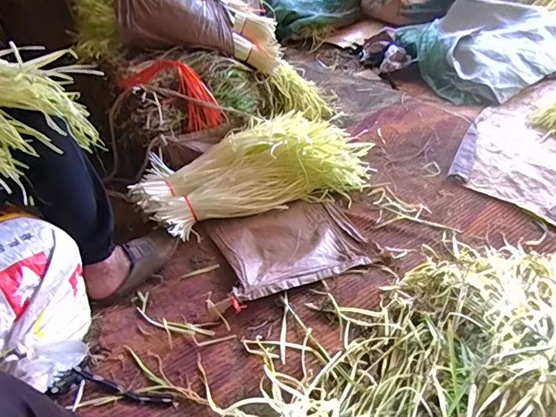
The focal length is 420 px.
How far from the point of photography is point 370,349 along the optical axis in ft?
2.556

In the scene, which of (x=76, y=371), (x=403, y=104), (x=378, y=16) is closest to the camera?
(x=76, y=371)

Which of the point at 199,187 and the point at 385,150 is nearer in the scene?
the point at 199,187

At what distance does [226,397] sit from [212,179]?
0.557 m

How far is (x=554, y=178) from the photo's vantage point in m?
1.141

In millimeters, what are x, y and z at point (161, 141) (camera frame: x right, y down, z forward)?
(-327, -187, 1185)

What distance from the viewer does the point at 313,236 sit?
105.1 cm

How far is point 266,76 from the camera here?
1.389 meters

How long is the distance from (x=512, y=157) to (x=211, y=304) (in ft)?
3.104

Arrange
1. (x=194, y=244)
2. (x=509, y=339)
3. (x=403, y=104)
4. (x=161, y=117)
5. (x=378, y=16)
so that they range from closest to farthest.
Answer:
1. (x=509, y=339)
2. (x=194, y=244)
3. (x=161, y=117)
4. (x=403, y=104)
5. (x=378, y=16)

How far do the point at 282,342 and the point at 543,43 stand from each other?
1666mm

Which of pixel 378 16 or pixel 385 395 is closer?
pixel 385 395

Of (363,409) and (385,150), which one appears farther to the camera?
(385,150)

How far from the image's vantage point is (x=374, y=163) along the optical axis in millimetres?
1248

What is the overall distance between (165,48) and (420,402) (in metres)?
1.157

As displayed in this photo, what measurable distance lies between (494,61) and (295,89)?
2.618 feet

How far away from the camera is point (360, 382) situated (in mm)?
734

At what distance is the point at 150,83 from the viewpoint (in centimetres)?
114.1

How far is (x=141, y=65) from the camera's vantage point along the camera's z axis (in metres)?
1.272

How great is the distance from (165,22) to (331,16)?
124.9 centimetres

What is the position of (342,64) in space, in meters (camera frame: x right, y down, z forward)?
(0.303, -0.679, 1.997)

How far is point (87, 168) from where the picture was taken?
87.1 cm

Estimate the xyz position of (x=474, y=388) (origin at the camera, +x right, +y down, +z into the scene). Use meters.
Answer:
(0.279, 0.255, 0.596)
